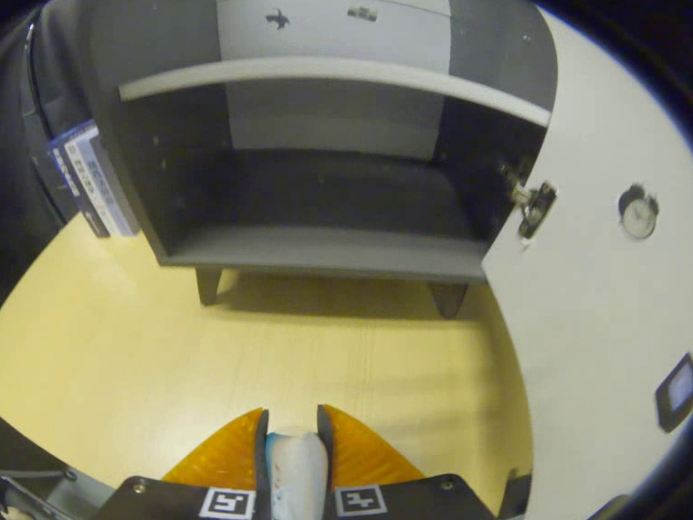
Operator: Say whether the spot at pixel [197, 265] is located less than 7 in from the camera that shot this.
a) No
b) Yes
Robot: a
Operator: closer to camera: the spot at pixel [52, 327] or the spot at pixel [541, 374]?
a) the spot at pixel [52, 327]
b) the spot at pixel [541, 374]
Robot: b
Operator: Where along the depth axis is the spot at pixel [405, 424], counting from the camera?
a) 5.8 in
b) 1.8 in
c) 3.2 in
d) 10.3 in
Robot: d
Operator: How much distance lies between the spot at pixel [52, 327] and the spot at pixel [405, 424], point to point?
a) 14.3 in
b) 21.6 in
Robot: b
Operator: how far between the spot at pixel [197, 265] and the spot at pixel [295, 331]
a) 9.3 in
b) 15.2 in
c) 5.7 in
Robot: c
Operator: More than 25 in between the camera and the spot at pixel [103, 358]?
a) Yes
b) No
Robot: b
